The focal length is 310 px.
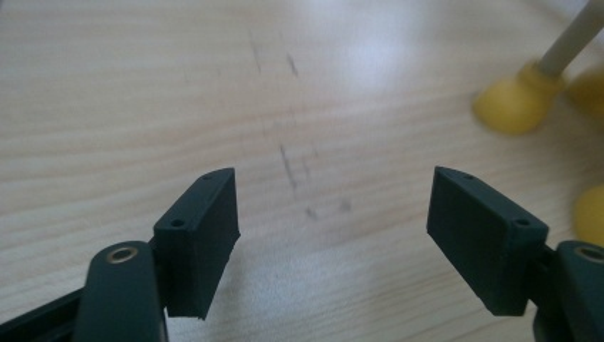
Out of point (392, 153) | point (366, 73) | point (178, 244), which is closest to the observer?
point (178, 244)

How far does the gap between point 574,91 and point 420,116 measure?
110mm

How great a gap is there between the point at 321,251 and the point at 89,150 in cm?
11.4

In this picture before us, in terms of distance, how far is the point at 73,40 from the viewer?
180 mm

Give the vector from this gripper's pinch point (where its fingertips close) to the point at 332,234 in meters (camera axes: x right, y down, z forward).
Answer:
(0.003, 0.019, 0.016)

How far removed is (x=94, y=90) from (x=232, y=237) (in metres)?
0.124

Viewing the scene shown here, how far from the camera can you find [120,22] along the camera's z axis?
0.194 meters

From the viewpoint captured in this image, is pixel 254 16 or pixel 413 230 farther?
pixel 254 16

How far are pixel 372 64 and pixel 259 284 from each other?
150 millimetres

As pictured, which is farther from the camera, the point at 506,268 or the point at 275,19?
the point at 275,19

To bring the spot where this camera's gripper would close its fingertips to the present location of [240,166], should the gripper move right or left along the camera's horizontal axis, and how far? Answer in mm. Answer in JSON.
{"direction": "left", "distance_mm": 39}

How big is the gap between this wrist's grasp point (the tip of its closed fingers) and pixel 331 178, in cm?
3.2

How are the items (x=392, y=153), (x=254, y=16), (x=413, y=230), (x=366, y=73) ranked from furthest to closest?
(x=254, y=16) → (x=366, y=73) → (x=392, y=153) → (x=413, y=230)

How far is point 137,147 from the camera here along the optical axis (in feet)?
0.471

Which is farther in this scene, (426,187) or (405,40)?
(405,40)

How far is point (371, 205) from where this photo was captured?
13.9 cm

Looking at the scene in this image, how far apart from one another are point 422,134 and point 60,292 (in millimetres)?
173

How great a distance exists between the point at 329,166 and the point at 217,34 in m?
0.119

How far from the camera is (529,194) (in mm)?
153

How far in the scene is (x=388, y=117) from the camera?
17.2cm

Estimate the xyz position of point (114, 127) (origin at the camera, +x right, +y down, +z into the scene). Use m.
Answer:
(-0.091, -0.021, 0.148)

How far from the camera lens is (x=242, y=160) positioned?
0.145 meters

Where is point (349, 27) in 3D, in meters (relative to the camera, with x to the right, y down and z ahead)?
(0.033, -0.101, 0.218)

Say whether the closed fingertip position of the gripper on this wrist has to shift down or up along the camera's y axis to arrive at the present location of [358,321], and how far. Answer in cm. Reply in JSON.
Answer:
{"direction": "down", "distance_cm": 4.7}

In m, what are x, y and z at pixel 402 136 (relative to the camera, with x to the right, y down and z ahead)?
(0.053, -0.019, 0.165)

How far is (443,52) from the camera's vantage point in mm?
214

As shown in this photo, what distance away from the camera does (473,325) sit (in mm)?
116
